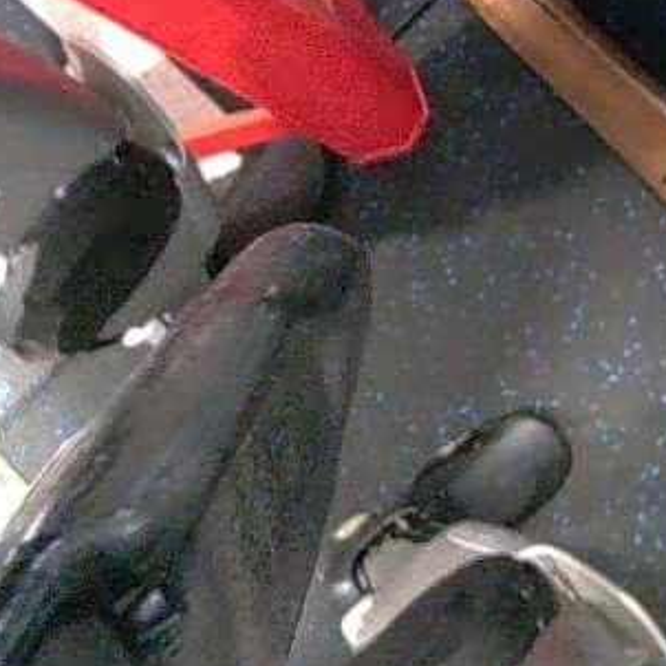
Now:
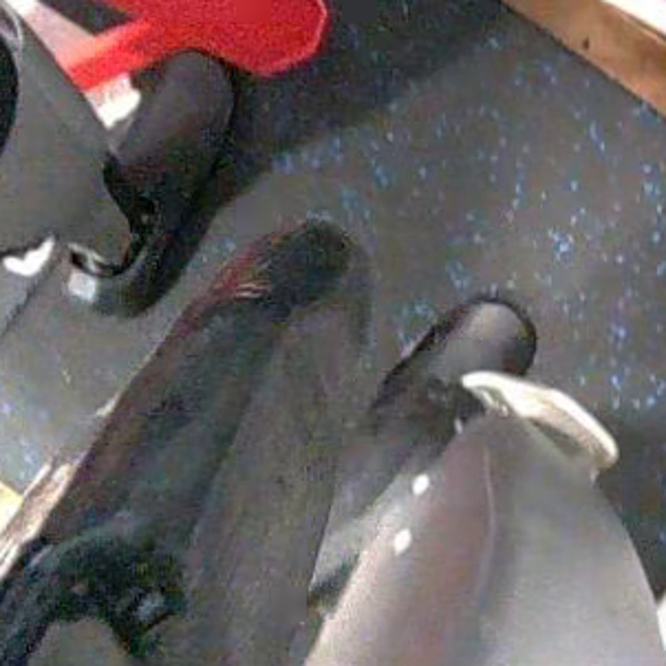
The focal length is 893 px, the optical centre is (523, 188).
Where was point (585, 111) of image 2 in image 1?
[656, 249]
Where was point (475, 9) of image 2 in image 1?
[566, 133]
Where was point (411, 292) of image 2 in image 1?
[459, 392]
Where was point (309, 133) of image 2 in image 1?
[391, 224]
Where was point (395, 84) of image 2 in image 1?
[479, 192]
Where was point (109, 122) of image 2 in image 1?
[209, 180]
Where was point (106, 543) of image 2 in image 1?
on the gripper
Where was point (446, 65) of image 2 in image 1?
[530, 182]
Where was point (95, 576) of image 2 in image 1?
on the gripper
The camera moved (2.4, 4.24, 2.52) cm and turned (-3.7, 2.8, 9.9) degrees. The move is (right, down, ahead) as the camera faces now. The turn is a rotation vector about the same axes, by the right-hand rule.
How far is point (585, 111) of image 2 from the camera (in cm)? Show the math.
Same point in image 1: (656, 249)
Lens distortion: small
With the camera's turn undone = (656, 249) rotated by (3.7, -2.8, -9.9) degrees = (615, 171)
Disparity in y = 171 − 111 = 60 px
Pixels from centre = 171 − 188 = -17 px
Depth = (focal length × move down − pixels from centre × move ahead) ÷ disparity = (893 × 4.24 − (-17) × 2.52) ÷ 60 = (3786.32 − (-42.84)) ÷ 60 = 3829.16 ÷ 60 = 63.8 cm
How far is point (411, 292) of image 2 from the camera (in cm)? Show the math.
Same point in image 1: (459, 392)
Lens distortion: small
With the camera's turn undone = (459, 392) rotated by (3.7, -2.8, -9.9) degrees = (447, 345)
Disparity in y = 345 − 292 = 53 px
Pixels from centre = 345 − 188 = 157 px
Depth = (focal length × move down − pixels from centre × move ahead) ÷ disparity = (893 × 4.24 − 157 × 2.52) ÷ 53 = (3786.32 − 395.64) ÷ 53 = 3390.68 ÷ 53 = 64.0 cm
